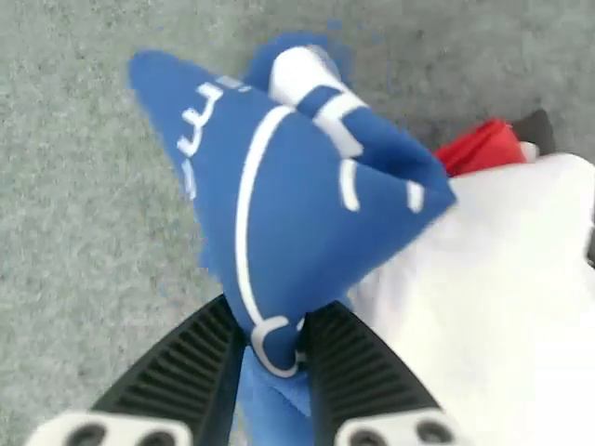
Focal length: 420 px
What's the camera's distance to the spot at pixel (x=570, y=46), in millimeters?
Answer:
254 mm
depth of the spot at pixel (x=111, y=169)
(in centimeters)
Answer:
28.3 cm
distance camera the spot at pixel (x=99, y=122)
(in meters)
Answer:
0.284 m
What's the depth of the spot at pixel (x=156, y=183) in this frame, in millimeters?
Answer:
280 mm
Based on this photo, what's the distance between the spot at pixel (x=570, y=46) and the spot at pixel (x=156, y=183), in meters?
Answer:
0.273 m
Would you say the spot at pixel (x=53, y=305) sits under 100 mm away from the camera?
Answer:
nope
